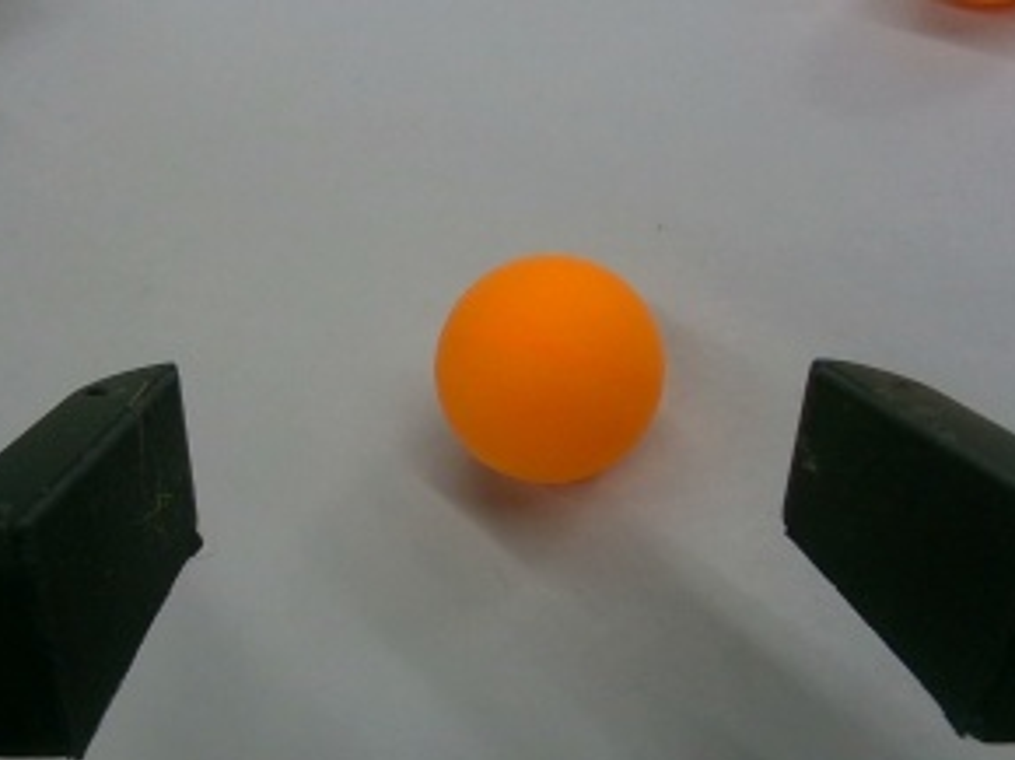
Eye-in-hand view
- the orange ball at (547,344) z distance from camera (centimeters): 12.2
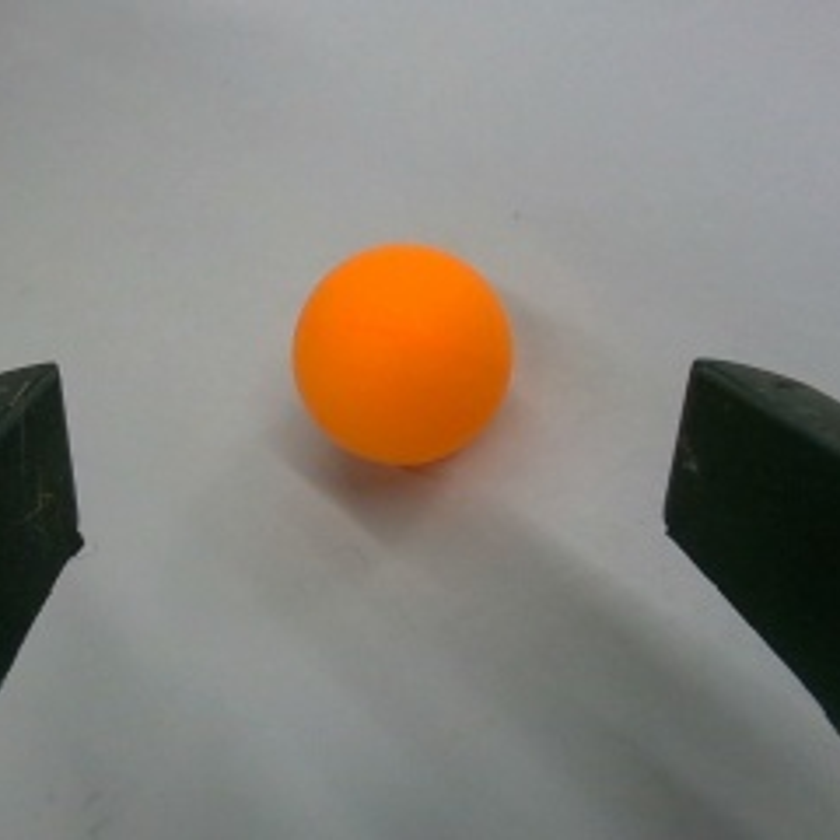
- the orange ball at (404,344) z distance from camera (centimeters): 12.6
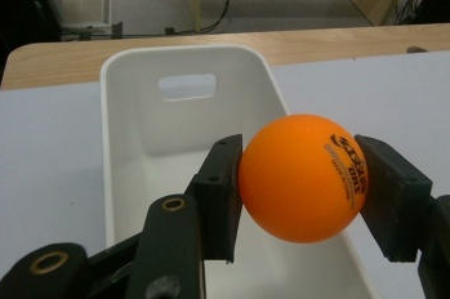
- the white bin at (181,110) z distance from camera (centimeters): 21.9
